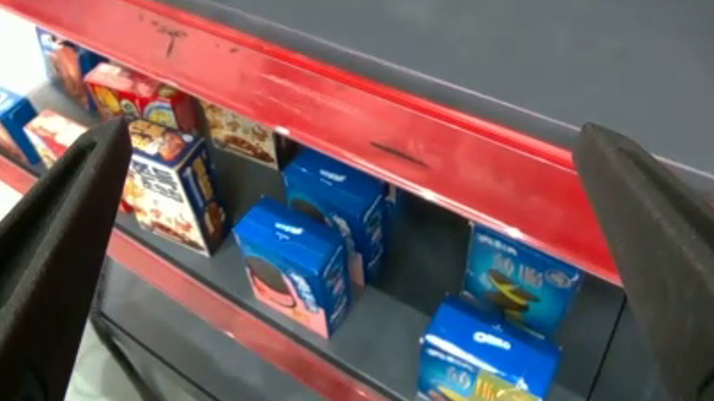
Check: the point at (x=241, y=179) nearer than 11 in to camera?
No.
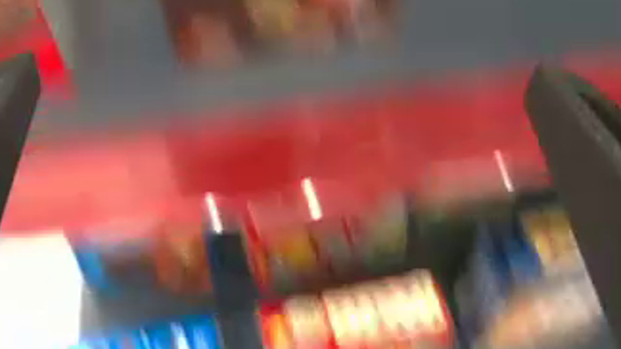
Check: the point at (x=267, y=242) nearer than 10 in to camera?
No.
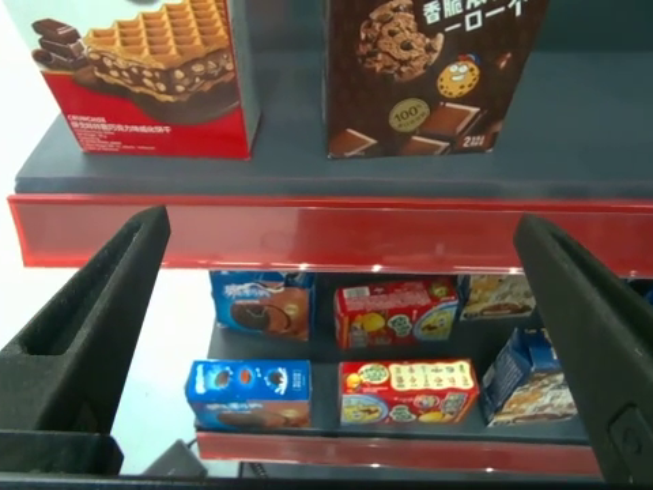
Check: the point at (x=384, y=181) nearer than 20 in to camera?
Yes.
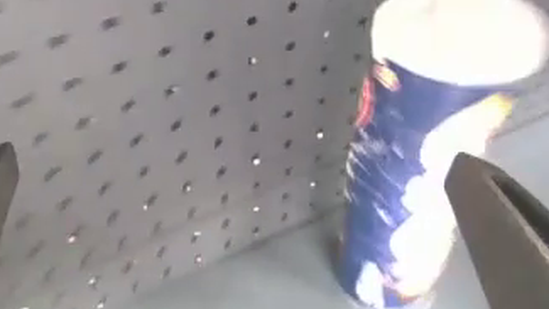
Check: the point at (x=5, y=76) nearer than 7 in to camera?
No.
